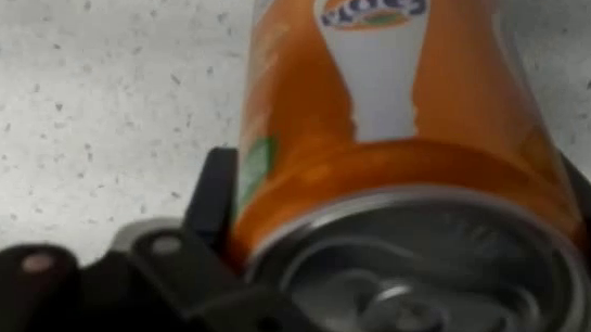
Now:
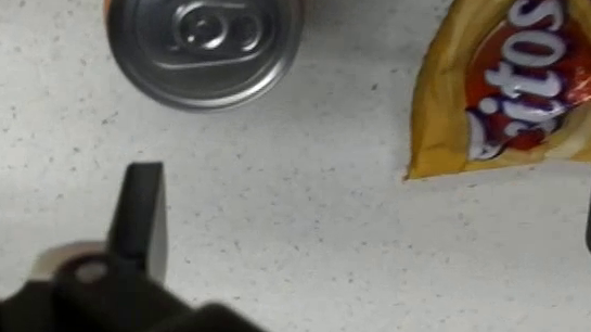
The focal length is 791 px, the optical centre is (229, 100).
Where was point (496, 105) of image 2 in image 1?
out of view
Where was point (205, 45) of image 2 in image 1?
moved
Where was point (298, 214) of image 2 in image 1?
hidden
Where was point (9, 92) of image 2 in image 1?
[80, 126]
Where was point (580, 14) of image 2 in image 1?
out of view
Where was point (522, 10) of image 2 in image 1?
out of view
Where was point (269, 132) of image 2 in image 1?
hidden
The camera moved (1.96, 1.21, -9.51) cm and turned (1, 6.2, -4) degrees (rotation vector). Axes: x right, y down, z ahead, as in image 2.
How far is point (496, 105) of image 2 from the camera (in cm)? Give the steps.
In image 1: out of view, so can't triangulate
Depth ≈ 31.6 cm
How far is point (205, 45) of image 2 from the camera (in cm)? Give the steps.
In image 1: it moved, so can't triangulate
Depth ≈ 20.5 cm
